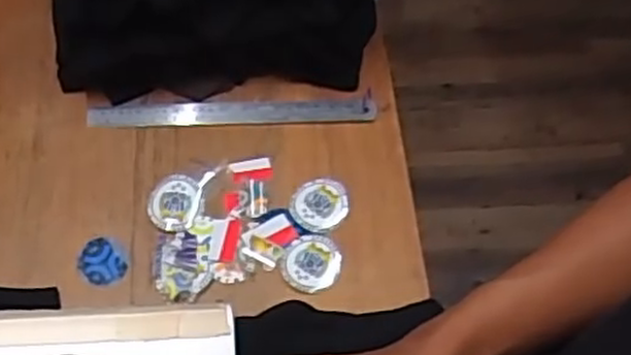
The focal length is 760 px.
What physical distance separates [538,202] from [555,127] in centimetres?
21.8

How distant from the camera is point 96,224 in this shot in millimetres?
808

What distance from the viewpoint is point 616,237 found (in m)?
0.46

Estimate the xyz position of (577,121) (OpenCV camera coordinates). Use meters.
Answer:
(0.637, -0.132, 1.913)

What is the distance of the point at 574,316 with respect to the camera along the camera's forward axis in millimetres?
449

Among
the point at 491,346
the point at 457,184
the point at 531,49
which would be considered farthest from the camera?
the point at 531,49

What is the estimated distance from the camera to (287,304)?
2.415 ft

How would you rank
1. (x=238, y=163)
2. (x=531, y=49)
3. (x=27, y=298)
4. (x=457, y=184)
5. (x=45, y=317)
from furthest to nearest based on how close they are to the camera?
(x=531, y=49) → (x=457, y=184) → (x=238, y=163) → (x=27, y=298) → (x=45, y=317)

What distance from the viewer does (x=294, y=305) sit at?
742 mm

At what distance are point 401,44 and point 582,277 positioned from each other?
1.54m

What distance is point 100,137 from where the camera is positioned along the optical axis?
2.753ft

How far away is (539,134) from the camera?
1.88 meters

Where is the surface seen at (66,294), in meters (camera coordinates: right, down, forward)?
(-0.253, 0.119, 0.758)

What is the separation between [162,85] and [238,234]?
20.3 centimetres

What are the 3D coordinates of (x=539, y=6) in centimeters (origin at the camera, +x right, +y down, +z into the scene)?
(58.4, -44.1, 207.7)

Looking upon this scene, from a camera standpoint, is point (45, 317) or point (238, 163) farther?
point (238, 163)

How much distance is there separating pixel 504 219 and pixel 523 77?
0.41 m

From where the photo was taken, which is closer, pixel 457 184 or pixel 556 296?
pixel 556 296

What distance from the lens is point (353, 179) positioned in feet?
2.83

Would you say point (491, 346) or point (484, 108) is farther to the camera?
point (484, 108)

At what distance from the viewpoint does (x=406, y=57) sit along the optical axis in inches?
75.96

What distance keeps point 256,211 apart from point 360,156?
13.9 cm

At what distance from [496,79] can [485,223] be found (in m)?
0.41
